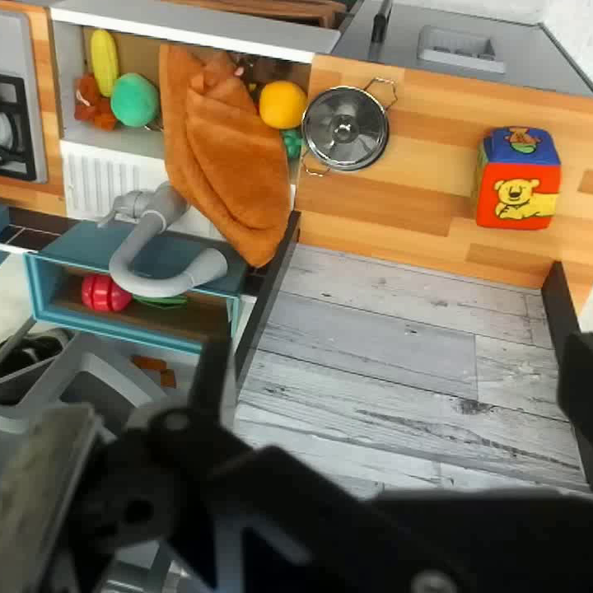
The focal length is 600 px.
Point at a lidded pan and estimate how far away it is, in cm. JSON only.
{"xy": [346, 127], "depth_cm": 70.0}
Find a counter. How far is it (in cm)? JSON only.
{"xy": [413, 140], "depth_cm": 72.5}
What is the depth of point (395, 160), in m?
0.744
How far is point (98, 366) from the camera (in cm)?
105.2
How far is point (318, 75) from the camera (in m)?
0.707
